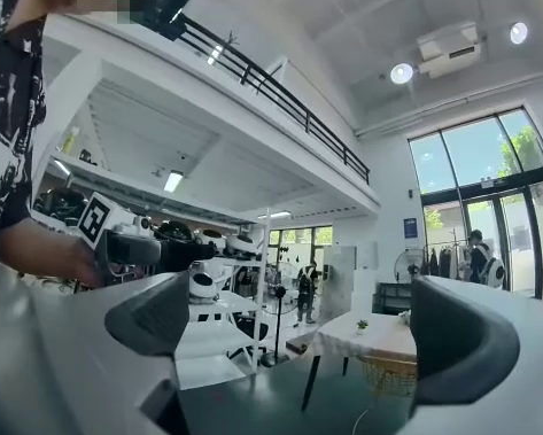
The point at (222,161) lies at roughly 2.82m from the camera.
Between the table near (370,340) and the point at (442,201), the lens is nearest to the table near (370,340).
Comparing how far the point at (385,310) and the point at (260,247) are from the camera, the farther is the point at (385,310).
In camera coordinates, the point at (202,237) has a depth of 1.61m.
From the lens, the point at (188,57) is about 1.19m away.
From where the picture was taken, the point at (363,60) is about 2.88m away.
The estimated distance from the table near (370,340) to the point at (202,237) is 1.55m.
